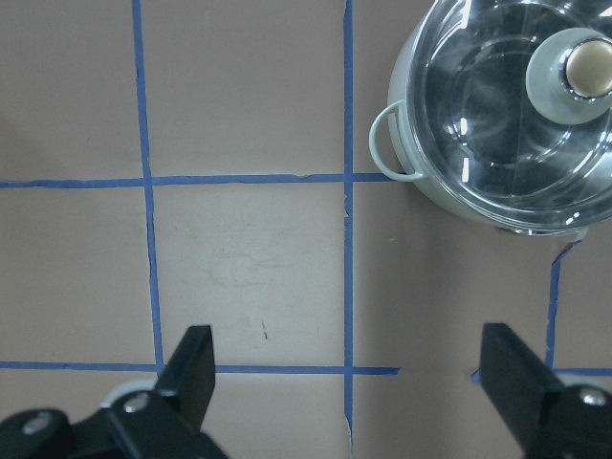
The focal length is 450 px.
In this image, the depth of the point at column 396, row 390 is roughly 551mm.
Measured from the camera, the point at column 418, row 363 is 545mm away.
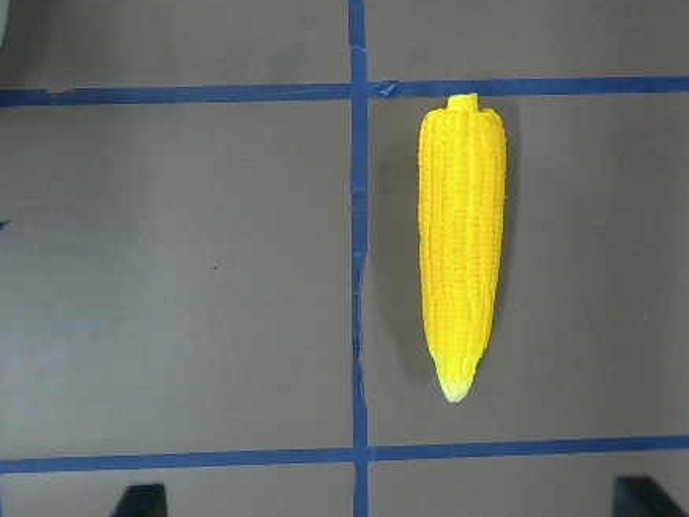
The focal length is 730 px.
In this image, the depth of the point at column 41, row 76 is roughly 438mm.
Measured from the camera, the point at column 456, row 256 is 430mm away.
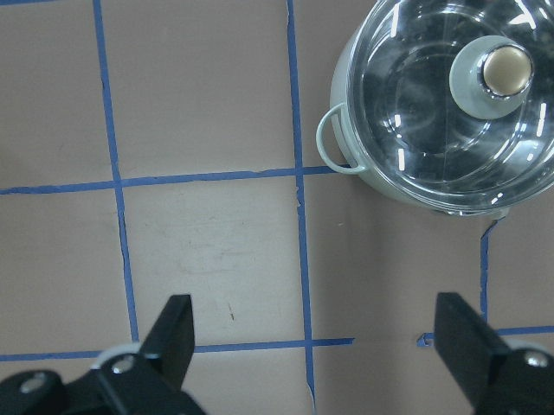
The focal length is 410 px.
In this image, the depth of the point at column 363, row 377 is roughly 562mm.
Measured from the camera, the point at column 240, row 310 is 552mm away.
